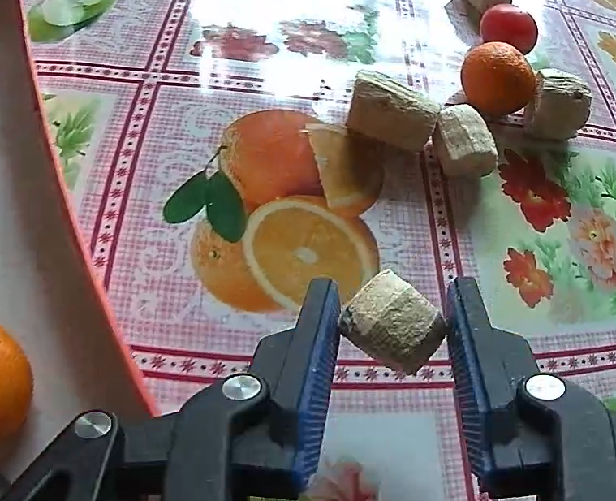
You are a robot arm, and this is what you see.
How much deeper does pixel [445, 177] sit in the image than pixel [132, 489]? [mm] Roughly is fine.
124

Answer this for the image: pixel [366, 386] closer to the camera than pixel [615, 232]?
Yes.

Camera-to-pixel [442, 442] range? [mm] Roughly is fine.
148

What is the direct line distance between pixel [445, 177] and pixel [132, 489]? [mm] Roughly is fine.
168

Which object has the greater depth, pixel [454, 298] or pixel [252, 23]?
pixel [252, 23]

